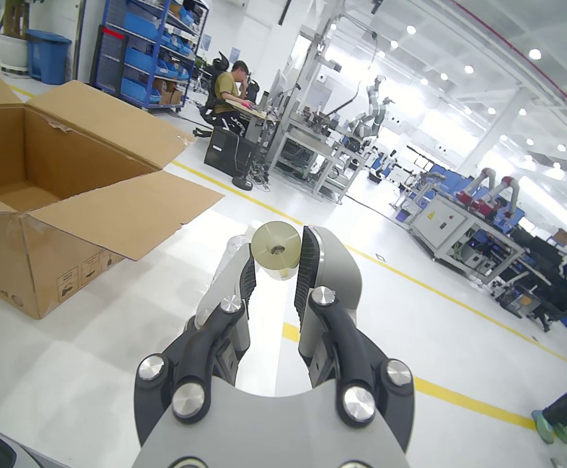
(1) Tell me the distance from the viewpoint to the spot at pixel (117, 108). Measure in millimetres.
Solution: 429
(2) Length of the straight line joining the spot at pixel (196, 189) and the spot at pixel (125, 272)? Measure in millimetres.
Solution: 175
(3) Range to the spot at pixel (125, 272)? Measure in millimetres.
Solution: 356
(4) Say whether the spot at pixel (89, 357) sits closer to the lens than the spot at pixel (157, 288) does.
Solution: Yes.
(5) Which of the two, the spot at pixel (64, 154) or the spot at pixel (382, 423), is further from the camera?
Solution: spot at pixel (64, 154)
